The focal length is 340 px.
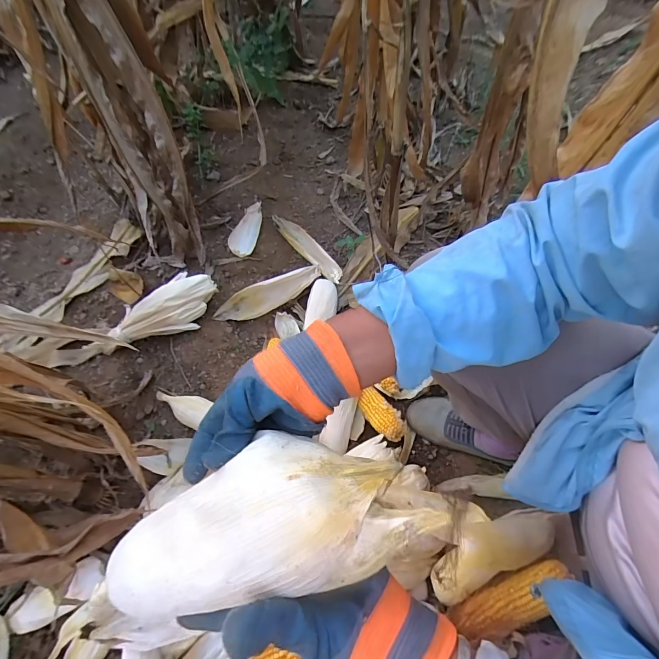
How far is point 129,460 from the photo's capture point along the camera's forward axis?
0.40 metres

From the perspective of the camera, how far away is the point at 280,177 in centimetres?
104.1

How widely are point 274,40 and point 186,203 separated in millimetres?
723

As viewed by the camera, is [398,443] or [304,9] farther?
[304,9]

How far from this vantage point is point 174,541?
243 mm

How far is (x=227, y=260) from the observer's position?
0.87m

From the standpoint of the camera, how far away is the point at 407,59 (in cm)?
46.2

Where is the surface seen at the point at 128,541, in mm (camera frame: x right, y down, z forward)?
(-156, 164, 266)

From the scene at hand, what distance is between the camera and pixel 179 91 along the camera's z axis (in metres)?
0.85

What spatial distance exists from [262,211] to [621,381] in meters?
0.86

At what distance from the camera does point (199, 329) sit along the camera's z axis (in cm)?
76.4

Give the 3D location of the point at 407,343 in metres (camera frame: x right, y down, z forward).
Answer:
(0.058, 0.010, 0.257)

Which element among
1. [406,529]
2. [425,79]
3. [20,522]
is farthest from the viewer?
[425,79]

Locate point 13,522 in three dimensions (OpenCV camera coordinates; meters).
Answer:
(-0.386, 0.235, 0.420)

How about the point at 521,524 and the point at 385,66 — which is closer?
the point at 521,524

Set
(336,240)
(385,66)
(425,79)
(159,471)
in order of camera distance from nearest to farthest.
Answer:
(425,79) < (159,471) < (385,66) < (336,240)

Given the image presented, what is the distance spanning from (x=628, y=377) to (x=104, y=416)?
52.8cm

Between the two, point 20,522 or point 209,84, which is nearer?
point 20,522

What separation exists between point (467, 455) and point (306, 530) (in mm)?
532

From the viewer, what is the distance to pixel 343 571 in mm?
207

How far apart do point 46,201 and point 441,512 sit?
1.38 meters

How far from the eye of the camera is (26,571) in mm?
364

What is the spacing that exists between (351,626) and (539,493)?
10.05 inches
